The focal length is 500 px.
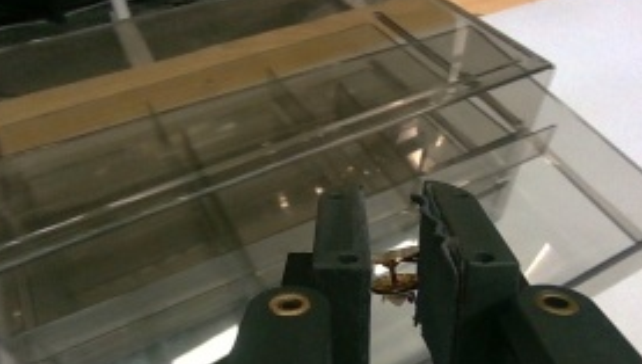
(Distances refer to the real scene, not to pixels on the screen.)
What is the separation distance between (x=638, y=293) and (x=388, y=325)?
13.6 cm

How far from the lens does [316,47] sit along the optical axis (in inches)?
10.59

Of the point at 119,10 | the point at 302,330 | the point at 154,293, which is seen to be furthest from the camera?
the point at 119,10

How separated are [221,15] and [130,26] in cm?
4.4

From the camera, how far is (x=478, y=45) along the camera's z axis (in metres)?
0.233

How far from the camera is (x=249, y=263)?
17.9cm

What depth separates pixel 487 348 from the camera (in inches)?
3.02

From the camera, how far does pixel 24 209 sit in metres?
0.169

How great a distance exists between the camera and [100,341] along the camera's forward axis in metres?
0.168

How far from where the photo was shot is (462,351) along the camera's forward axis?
7.7 cm

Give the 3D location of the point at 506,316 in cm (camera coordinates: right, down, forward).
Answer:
(2.8, 2.0, 7.3)

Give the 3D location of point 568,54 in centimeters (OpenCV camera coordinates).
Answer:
(21.4, -11.0, 42.7)

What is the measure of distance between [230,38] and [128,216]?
0.133 m

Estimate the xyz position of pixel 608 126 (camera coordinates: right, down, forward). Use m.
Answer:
(0.209, -0.040, 0.356)

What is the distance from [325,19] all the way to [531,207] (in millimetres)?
165

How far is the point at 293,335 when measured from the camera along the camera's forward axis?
0.214 feet

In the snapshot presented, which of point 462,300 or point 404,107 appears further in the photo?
point 404,107

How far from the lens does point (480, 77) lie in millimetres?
213

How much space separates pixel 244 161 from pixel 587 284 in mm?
121

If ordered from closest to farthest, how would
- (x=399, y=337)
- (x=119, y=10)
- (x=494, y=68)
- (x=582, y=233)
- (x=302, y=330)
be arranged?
1. (x=302, y=330)
2. (x=494, y=68)
3. (x=399, y=337)
4. (x=582, y=233)
5. (x=119, y=10)

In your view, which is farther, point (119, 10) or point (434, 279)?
point (119, 10)

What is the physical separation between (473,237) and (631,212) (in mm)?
147

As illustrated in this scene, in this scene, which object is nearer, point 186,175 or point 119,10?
point 186,175
